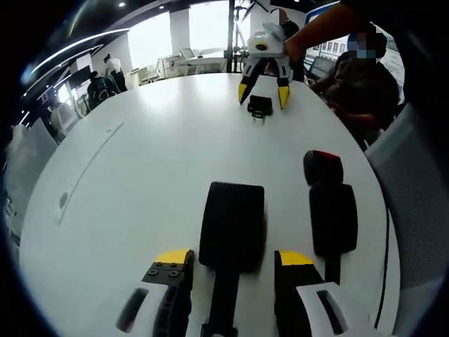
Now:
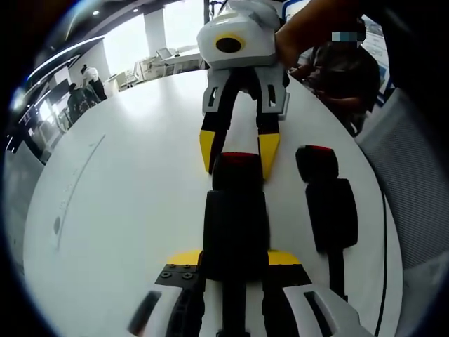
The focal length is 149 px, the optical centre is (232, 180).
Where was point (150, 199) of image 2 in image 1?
[159, 186]
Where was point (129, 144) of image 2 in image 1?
[145, 135]
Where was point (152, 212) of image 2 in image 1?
[159, 198]
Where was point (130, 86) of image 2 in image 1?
[151, 81]
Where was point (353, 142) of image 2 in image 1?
[362, 154]
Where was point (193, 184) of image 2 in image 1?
[202, 176]
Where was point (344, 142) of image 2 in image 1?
[352, 152]
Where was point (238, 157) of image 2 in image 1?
moved
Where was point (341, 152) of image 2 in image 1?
[349, 162]
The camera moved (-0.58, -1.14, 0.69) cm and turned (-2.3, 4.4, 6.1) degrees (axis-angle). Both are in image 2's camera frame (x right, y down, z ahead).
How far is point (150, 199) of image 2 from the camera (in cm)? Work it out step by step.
Same point in image 1: (159, 186)
Lens distortion: too large to triangulate
Estimated depth: about 15.5 cm
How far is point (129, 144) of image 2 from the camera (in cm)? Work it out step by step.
Same point in image 1: (145, 135)
Lens distortion: too large to triangulate
Estimated depth: about 21.7 cm
